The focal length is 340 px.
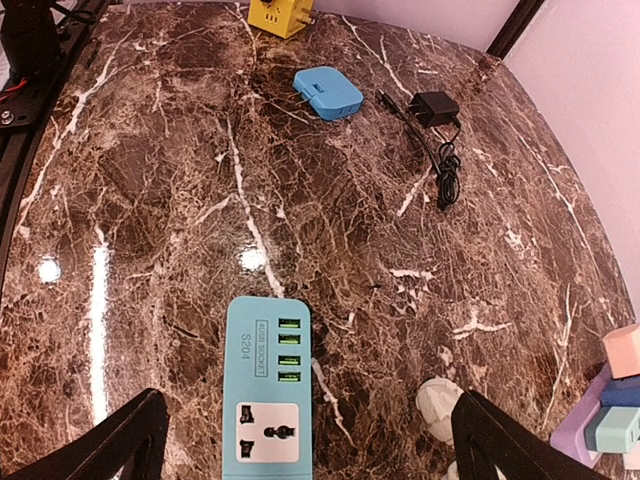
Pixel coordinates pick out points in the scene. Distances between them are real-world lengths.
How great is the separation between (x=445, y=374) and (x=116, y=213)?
0.275m

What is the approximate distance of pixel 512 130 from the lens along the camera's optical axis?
419 millimetres

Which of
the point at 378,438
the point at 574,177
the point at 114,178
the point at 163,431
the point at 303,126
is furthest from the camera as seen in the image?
the point at 574,177

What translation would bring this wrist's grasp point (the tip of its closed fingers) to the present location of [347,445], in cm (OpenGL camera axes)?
(2.4, -8.1, -10.1)

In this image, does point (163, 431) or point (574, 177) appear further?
point (574, 177)

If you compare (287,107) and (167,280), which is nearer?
(167,280)

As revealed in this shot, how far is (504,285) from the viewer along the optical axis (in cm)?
28.5

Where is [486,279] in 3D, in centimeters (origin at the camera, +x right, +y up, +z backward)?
(16.0, -3.5, -28.2)

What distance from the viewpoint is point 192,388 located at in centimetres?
19.0

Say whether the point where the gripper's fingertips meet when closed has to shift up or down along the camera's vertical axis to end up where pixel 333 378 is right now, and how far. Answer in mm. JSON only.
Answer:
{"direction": "down", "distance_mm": 39}

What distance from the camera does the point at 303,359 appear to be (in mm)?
186

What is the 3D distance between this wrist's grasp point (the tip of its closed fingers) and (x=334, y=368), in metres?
0.129

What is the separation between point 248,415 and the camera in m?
0.165

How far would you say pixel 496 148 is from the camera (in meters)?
0.382

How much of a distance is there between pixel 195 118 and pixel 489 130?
361 millimetres

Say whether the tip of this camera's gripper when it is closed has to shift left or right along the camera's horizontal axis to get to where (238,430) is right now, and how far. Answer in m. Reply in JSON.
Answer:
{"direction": "left", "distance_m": 0.038}

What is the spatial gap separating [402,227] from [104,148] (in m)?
0.265

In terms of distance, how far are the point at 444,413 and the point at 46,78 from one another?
462mm

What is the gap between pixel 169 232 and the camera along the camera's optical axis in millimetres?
233

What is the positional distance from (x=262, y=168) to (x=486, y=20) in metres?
0.593

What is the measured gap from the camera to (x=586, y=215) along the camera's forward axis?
0.385 meters

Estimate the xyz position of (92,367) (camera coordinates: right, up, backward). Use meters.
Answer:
(-0.139, -0.080, -0.177)

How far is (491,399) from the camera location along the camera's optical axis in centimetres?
23.1

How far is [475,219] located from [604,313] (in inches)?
9.05

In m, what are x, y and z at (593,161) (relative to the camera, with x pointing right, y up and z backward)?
(0.469, 0.131, -0.423)

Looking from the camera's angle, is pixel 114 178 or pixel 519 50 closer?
pixel 114 178

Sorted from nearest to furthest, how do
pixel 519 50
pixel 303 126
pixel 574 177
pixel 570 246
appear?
pixel 303 126, pixel 570 246, pixel 574 177, pixel 519 50
